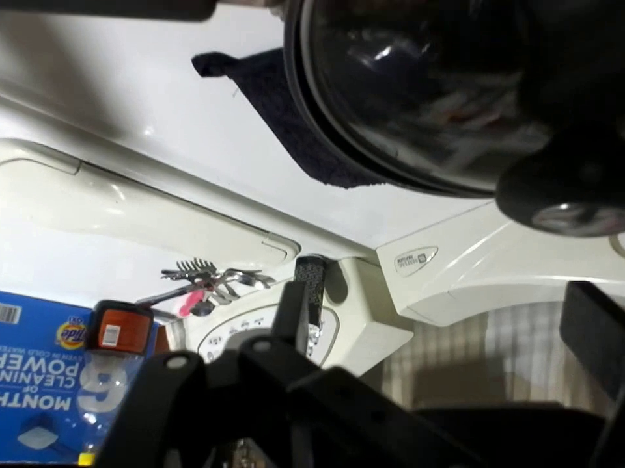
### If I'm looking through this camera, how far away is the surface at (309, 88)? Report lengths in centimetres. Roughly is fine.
~17 centimetres

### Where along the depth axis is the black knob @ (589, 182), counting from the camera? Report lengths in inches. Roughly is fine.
~5 inches

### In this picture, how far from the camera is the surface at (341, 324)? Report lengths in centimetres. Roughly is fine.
~64 centimetres

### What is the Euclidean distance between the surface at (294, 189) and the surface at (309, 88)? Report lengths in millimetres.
~302 millimetres

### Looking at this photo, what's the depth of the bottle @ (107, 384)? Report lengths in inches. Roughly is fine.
~33 inches

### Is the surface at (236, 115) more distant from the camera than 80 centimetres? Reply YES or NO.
NO

